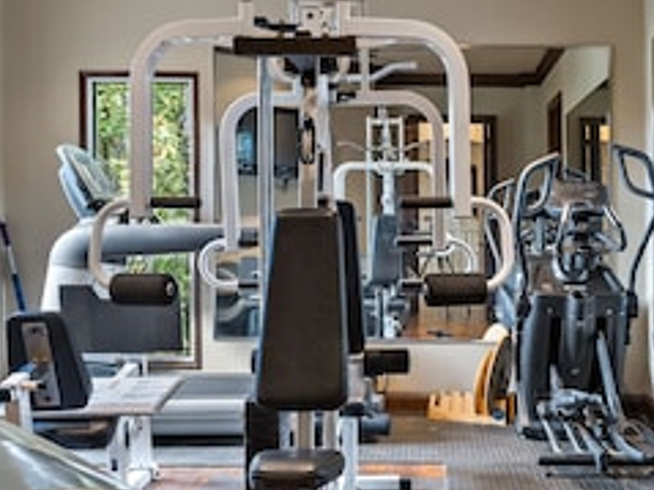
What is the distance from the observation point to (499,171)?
5742 mm

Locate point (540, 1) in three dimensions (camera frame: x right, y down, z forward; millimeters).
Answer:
(1314, -1494, 5566)

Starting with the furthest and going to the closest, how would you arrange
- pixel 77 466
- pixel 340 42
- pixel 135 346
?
pixel 135 346 > pixel 340 42 > pixel 77 466

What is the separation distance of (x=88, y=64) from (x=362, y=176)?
1.83 meters

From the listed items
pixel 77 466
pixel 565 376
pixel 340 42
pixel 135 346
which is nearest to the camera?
pixel 77 466

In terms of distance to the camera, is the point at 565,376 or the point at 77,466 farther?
the point at 565,376

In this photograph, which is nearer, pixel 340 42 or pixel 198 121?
pixel 340 42

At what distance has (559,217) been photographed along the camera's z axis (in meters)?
4.51

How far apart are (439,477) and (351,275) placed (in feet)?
4.58

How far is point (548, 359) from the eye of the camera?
433 centimetres

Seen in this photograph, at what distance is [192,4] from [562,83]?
91.5 inches

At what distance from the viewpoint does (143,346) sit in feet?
17.2

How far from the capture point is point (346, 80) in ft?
13.2

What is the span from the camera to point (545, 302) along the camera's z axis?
4.26 meters

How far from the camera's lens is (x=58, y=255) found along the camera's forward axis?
192 inches

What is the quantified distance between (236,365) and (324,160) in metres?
2.68

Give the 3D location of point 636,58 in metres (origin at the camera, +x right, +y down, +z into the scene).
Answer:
(1.89, -1.14, 5.50)

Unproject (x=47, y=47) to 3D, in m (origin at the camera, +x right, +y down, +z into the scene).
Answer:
(-1.68, -1.21, 5.89)

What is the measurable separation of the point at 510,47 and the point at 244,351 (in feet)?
8.12

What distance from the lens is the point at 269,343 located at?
2.64m

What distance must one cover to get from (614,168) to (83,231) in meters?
3.04

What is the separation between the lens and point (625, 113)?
5.48 meters
